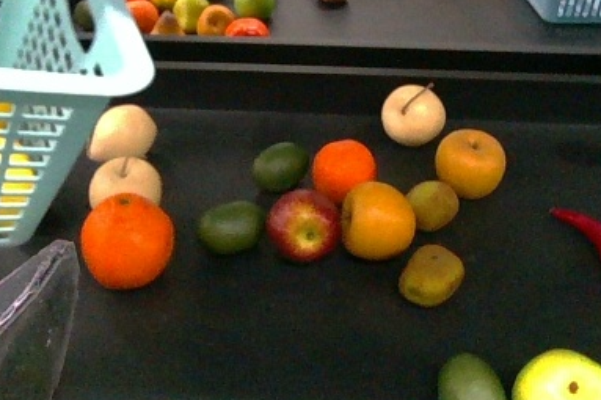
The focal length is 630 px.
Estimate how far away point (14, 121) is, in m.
0.390
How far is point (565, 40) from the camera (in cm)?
123.3
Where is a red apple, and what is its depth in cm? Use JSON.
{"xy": [302, 220], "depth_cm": 66.3}
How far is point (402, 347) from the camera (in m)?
0.593
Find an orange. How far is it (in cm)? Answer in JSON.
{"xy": [127, 234], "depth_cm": 61.9}
